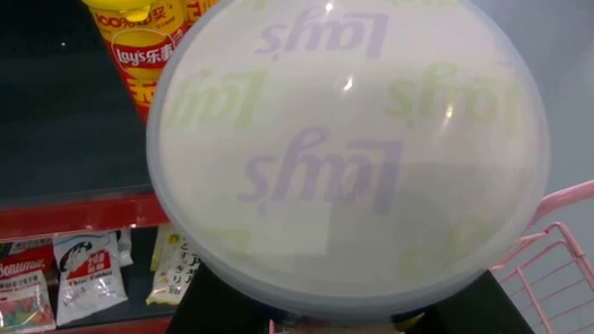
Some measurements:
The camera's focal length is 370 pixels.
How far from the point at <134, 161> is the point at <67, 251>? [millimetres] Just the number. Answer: 480
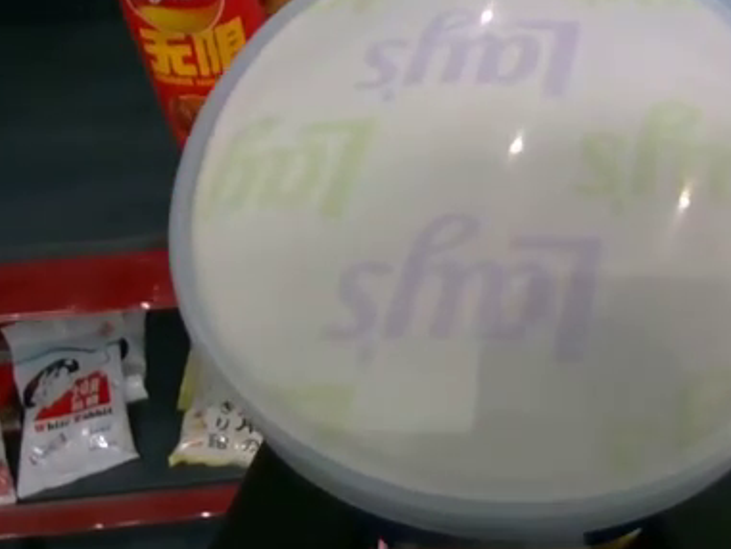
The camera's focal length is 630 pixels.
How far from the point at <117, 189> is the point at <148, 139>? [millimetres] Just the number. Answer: 56
